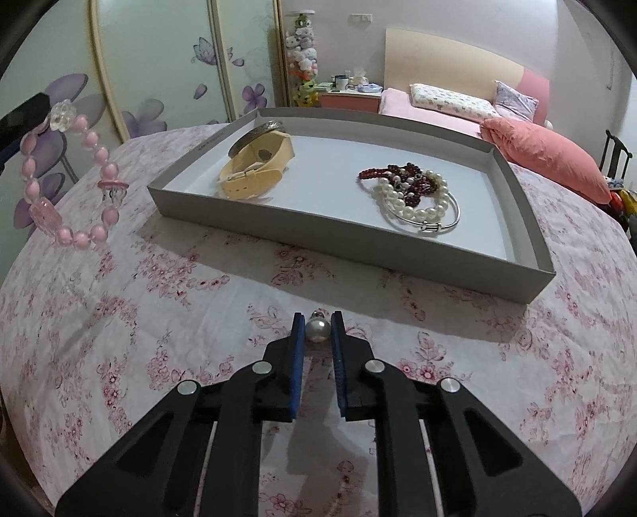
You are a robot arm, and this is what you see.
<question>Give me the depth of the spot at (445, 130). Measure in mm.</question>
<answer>236 mm.</answer>
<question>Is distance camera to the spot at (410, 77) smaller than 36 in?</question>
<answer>No.</answer>
